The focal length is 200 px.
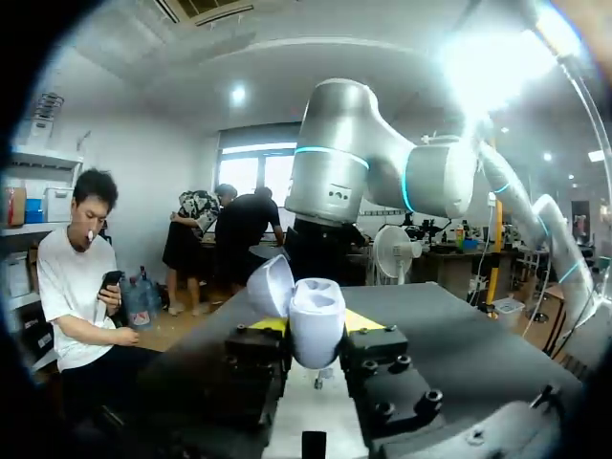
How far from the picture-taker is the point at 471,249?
5.030 feet

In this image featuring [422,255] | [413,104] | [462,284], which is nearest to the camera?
[462,284]

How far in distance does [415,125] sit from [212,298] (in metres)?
3.866

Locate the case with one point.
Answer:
[317,320]

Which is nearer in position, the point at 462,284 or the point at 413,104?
the point at 462,284

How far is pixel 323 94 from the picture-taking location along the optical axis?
20.8 cm

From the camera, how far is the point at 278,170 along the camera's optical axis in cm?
303.4

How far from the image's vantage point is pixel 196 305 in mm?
1747

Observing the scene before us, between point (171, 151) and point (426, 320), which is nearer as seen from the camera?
point (426, 320)

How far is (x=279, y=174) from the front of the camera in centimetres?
303.5

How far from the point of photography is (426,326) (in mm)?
354

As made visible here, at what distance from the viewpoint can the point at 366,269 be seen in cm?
229.7

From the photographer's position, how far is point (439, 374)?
20.0 cm

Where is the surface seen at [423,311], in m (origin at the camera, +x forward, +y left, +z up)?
(0.431, -0.274, -0.196)

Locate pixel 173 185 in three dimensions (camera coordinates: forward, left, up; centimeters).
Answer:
(233.1, 205.1, 70.9)

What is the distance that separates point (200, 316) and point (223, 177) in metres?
2.320

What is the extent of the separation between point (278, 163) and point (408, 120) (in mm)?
2206

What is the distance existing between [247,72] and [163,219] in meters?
2.157
